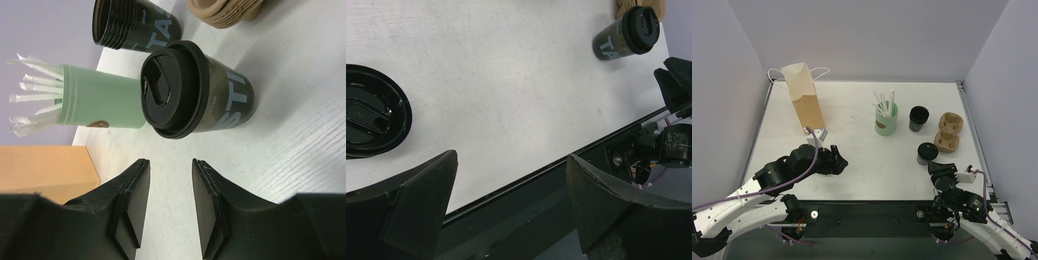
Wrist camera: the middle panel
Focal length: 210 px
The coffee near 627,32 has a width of 8.1 centimetres.
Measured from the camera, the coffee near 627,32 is 37.8 centimetres away.
